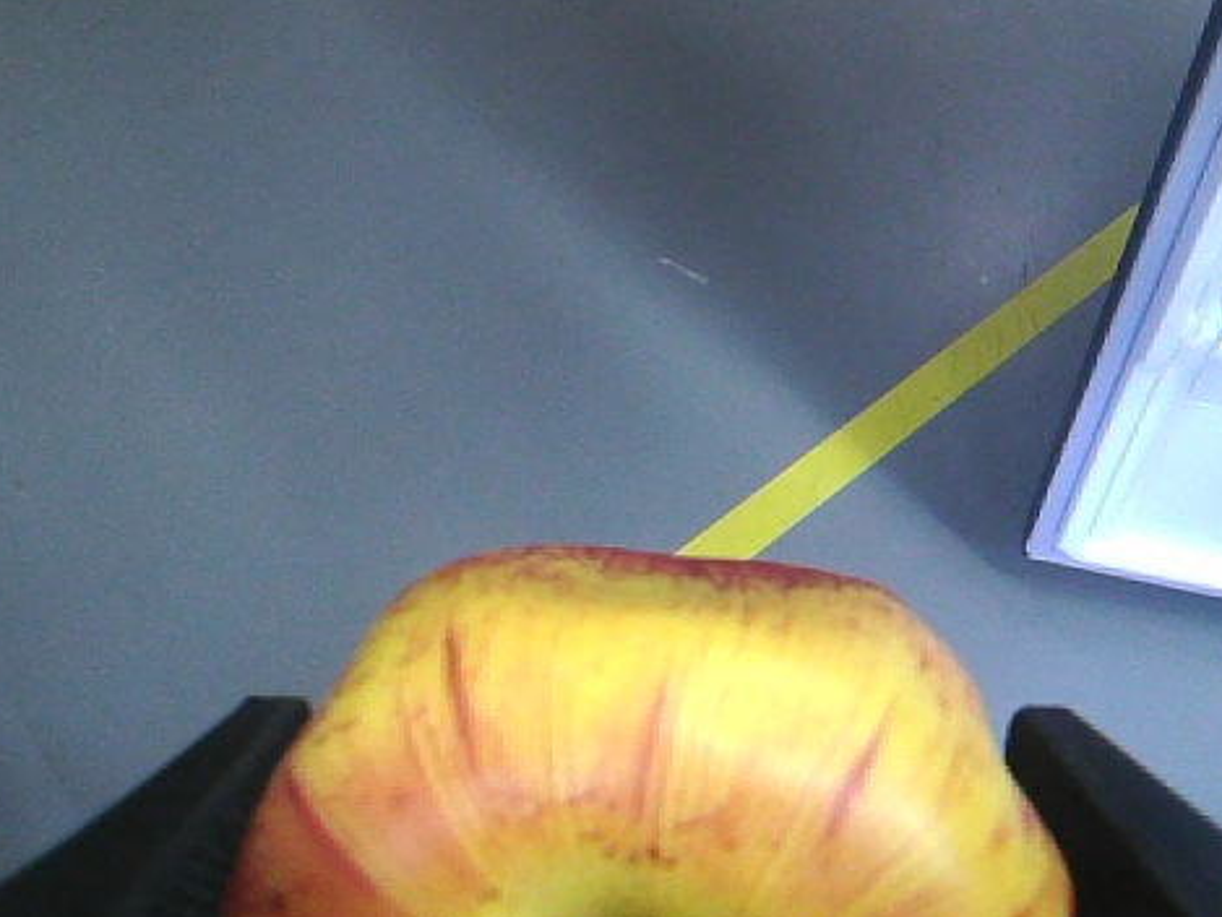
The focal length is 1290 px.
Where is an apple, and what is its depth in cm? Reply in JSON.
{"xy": [642, 847], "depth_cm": 9.2}
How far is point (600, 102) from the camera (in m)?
1.643
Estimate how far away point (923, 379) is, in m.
1.367
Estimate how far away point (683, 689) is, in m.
0.096
